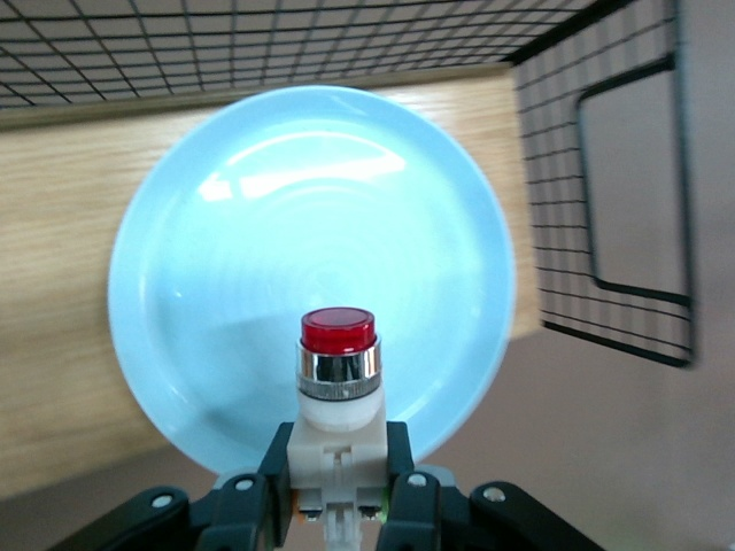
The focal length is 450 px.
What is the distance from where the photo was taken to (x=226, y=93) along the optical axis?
0.201 meters

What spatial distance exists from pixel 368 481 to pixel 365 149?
0.507 ft

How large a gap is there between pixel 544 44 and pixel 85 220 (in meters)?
0.246

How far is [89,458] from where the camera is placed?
0.200m

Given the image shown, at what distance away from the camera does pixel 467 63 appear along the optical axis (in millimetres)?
249

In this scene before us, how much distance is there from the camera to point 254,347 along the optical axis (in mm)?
215

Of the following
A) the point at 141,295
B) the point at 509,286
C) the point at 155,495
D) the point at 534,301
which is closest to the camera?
the point at 155,495

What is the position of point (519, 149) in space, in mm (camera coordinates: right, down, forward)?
(91, -80, 270)

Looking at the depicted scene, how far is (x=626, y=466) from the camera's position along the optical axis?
66.2 cm

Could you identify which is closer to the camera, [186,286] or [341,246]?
[186,286]

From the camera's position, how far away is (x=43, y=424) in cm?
19.2

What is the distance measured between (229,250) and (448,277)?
0.119 m

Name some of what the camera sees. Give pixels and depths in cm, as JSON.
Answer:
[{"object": "plate", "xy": [230, 264], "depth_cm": 20.7}]

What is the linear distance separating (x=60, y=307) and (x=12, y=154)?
0.064m

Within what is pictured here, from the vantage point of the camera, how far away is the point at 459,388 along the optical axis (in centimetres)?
25.2

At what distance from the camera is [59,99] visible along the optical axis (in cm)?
17.8

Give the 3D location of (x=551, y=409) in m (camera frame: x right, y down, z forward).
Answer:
(0.243, 0.173, 0.596)

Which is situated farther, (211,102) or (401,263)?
(401,263)
